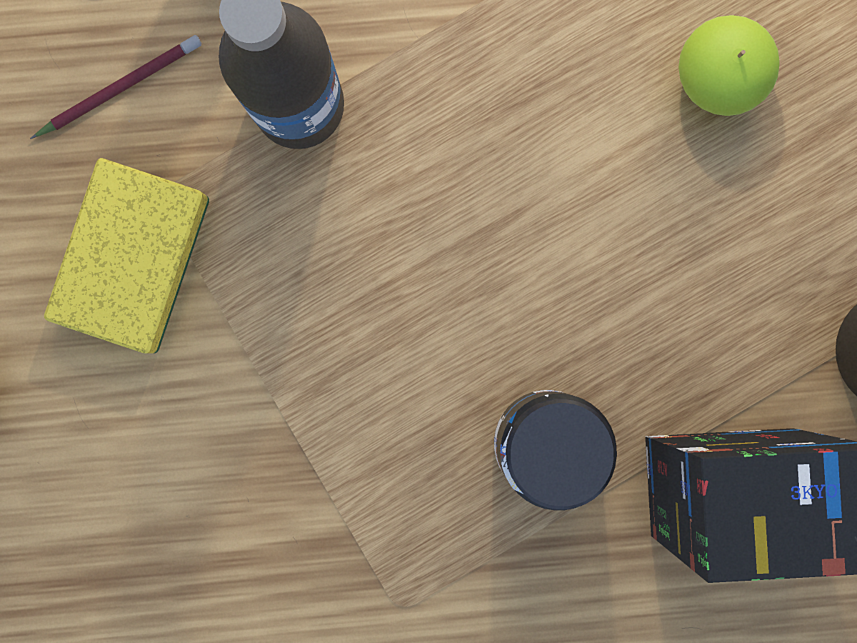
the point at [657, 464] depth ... 81.5cm
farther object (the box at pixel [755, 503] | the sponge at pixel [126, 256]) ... the sponge
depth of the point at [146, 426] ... 85.8cm
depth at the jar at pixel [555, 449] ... 75.6cm
